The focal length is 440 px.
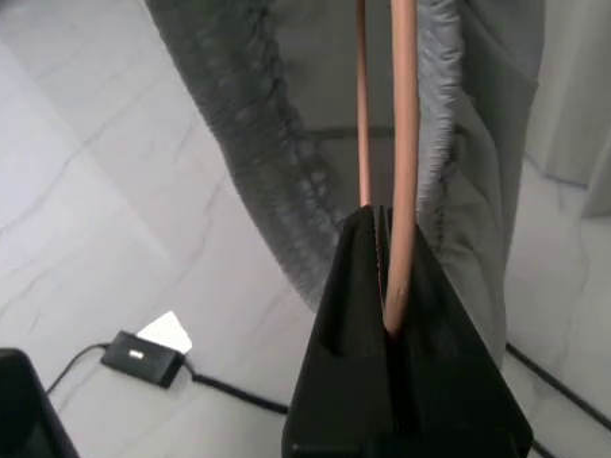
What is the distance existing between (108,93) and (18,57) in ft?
2.703

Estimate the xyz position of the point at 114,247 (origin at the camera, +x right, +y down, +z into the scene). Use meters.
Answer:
(-0.628, 0.062, 1.489)

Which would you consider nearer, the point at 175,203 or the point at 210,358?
the point at 210,358

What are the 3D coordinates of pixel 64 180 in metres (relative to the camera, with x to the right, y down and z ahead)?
(-0.926, -0.188, 1.750)

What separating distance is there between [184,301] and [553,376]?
3.275ft

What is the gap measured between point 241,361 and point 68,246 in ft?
2.578

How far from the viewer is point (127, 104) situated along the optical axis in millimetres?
2028

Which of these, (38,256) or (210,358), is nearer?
(210,358)

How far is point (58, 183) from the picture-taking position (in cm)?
174.3

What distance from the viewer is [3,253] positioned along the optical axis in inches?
61.36

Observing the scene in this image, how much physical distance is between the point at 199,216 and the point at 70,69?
138.7 cm

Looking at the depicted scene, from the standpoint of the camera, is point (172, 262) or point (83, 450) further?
point (172, 262)

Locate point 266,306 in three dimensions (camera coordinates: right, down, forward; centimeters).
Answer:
(-10.7, 21.8, 125.4)

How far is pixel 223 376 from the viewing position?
44.92 inches

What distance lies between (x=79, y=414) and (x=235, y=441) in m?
0.431

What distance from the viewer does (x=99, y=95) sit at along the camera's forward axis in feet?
6.946

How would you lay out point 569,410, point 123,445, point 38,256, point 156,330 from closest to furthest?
point 569,410, point 123,445, point 156,330, point 38,256

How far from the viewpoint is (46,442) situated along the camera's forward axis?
0.399 m

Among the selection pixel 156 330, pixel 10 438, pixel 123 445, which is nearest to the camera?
pixel 10 438

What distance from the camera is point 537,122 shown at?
1257 mm

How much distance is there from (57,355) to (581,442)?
1347 mm

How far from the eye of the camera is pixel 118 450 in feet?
3.524

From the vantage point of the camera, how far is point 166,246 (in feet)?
4.778
